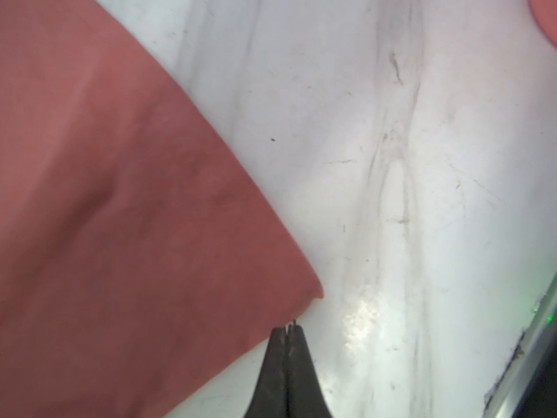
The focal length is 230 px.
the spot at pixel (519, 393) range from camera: 11.9 centimetres
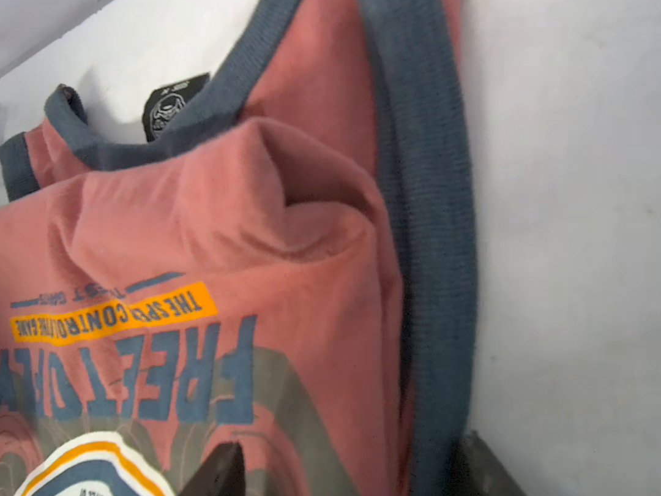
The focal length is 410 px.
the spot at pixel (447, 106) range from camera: 9.7 centimetres
